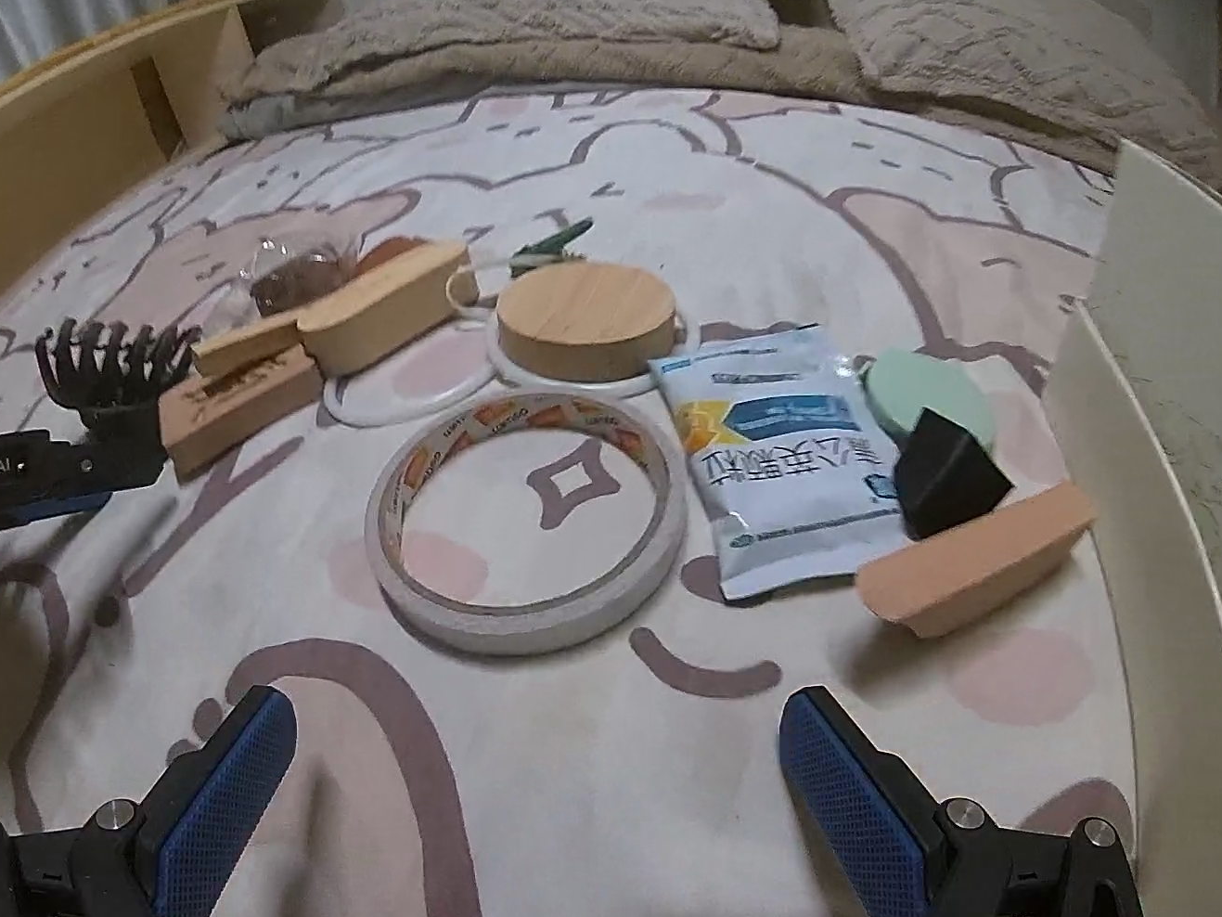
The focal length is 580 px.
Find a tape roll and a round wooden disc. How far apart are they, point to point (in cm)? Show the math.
Tape roll: pixel (544, 626), depth ≈ 12.9 cm
Round wooden disc: pixel (574, 321), depth ≈ 18.9 cm
Gap in the image plane ≈ 9.4 cm
Depth gap = 18.9 - 12.9 = 6.0 cm
Distance = sqrt(gap in the image plane^2 + depth gap^2) = sqrt(9.4^2 + 6.0^2) = 11.2 cm
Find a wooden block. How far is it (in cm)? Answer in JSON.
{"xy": [956, 576], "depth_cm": 10.0}
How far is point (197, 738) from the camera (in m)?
0.130
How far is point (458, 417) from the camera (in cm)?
17.6
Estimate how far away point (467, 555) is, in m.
0.155
